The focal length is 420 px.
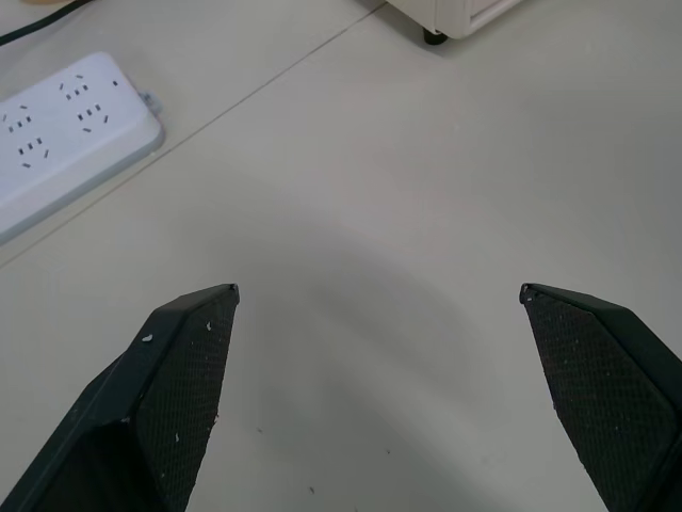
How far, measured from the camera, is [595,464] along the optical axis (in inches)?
2.87

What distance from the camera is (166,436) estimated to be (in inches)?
2.53

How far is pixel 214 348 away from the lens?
8.7 centimetres

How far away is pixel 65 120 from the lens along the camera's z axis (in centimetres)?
28.2

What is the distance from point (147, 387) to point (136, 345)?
0.035 ft

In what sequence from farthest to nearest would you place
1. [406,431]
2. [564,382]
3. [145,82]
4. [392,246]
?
[145,82]
[392,246]
[406,431]
[564,382]

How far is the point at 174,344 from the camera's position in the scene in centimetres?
6.9

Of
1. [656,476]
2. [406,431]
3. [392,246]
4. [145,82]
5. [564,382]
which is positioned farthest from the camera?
[145,82]

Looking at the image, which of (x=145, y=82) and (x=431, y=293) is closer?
(x=431, y=293)

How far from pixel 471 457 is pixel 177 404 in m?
0.120

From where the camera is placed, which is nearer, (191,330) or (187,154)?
(191,330)

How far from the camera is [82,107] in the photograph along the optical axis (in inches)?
11.19

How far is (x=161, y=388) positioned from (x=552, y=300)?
77 millimetres

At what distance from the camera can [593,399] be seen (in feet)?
0.243

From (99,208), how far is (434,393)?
0.237 m

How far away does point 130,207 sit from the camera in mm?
269

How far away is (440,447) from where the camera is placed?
15.9 cm

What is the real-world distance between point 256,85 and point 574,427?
0.288 metres

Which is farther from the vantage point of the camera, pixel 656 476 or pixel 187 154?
pixel 187 154

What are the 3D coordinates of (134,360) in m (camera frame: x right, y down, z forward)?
(-0.033, 0.016, 0.066)

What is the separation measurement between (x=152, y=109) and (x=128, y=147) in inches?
1.79

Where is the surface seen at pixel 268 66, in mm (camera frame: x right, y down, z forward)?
(-54, -139, 304)

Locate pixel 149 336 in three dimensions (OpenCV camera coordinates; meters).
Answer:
(-0.033, 0.013, 0.071)
